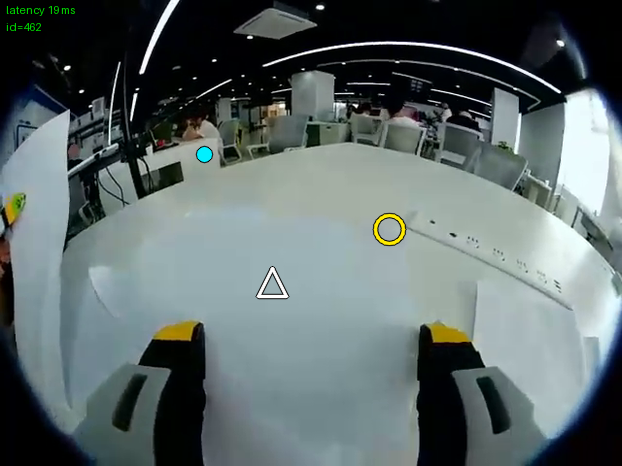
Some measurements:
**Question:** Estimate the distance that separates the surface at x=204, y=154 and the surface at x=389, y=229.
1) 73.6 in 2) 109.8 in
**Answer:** 1

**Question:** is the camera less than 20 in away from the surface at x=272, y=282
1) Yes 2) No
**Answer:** 1

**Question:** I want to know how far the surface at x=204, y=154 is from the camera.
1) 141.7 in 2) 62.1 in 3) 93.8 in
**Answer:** 2

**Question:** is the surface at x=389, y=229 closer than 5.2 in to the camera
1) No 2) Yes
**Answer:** 1

